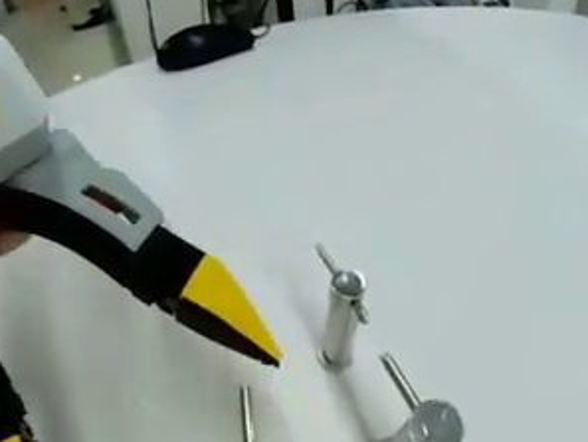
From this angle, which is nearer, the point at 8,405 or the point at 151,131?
the point at 8,405

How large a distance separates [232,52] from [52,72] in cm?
257.8

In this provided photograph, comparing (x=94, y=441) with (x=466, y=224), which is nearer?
(x=94, y=441)

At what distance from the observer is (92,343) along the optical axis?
204 mm

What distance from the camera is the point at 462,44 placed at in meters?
0.477

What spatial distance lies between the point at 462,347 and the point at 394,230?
8.4 cm

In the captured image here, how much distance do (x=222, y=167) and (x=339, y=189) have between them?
3.37 inches

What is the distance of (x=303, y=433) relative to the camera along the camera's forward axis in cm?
17.3

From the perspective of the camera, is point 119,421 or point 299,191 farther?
point 299,191

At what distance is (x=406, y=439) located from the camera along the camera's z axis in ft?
0.388

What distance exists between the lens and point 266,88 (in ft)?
1.260

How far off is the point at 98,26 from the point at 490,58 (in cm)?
334.2

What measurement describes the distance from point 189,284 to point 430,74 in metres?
0.366

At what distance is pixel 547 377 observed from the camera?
18.7cm

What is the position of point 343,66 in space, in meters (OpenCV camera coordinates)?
(0.054, -0.161, 0.415)

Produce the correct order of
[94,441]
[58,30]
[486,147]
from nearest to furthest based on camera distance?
[94,441] < [486,147] < [58,30]

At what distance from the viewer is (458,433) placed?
0.369 ft

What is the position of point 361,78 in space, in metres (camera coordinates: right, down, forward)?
(0.068, -0.141, 0.396)

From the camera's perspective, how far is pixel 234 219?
26.6 centimetres

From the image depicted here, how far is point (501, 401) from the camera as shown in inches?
7.09

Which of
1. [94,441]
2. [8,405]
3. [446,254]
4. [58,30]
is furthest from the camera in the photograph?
[58,30]

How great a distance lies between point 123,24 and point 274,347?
2.122m

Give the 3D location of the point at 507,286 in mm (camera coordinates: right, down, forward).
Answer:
(129, 34, 228)
